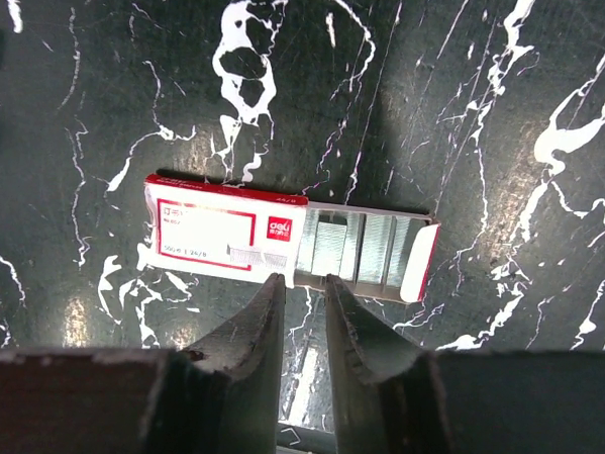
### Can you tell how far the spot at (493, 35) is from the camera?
Somewhere near 14.3 cm.

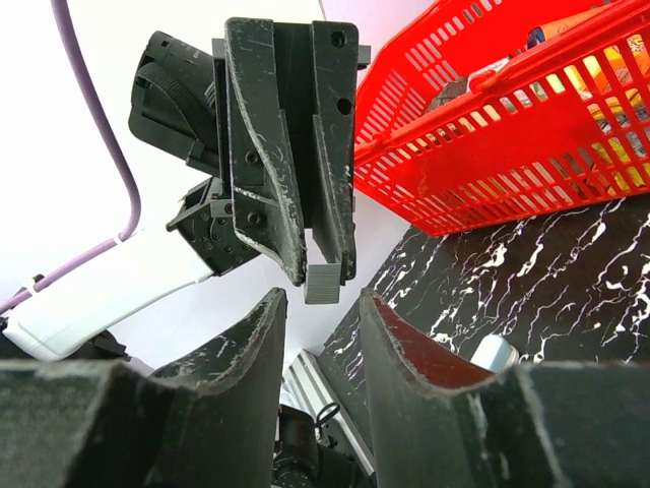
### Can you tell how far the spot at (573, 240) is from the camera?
Somewhere near 48.5 cm.

